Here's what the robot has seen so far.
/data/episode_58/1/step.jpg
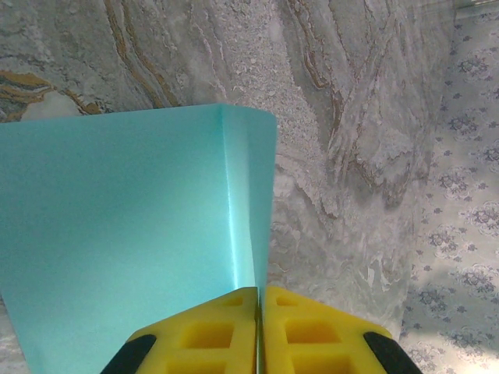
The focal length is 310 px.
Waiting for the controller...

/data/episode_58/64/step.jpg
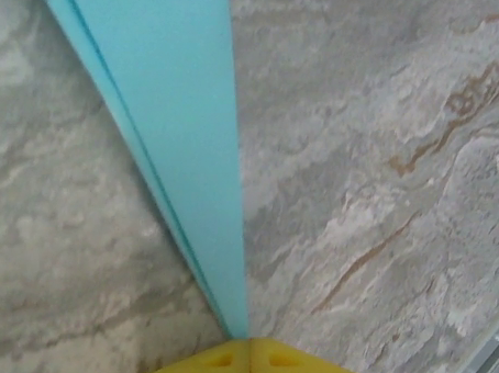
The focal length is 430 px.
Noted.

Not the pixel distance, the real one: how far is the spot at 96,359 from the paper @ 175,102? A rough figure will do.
5 cm
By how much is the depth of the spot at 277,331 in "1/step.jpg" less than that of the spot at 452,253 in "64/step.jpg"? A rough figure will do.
7 cm
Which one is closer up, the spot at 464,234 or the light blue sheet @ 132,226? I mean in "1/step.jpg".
the light blue sheet @ 132,226
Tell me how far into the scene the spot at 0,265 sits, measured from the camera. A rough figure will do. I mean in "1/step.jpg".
9 cm
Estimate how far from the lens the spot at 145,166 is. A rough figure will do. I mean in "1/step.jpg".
12 cm
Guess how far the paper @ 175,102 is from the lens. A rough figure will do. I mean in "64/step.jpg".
7 cm
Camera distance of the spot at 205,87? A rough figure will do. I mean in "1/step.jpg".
14 cm
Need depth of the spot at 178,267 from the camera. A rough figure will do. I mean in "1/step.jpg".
14 cm
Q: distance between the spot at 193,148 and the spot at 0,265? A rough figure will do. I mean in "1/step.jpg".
8 cm
